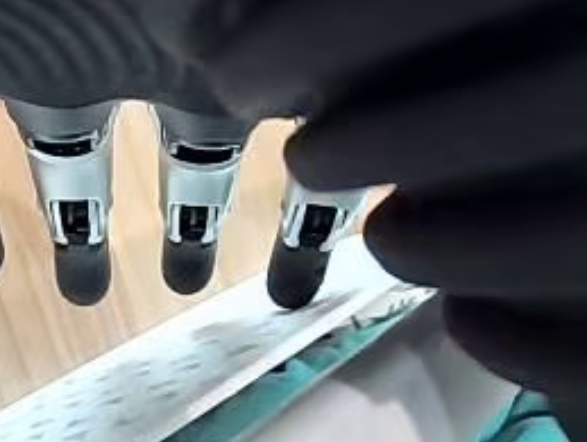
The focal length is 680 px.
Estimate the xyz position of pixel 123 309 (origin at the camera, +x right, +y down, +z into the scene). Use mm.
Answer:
(-60, 31, 233)

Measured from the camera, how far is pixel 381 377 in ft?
0.306

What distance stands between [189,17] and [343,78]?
14mm

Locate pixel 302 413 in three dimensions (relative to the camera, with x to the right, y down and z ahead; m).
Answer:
(0.001, 0.024, 0.085)

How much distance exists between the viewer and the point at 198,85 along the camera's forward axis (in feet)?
0.293

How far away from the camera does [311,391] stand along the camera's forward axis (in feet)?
0.301

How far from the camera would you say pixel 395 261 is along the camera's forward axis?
0.067 meters

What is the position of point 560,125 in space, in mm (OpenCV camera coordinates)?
(18, -6, 51)

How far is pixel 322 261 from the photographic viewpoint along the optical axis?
164 millimetres

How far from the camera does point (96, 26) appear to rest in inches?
2.86

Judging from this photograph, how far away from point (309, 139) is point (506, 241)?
19mm

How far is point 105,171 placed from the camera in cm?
14.5

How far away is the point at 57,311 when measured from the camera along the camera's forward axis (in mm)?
216

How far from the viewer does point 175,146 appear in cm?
13.2
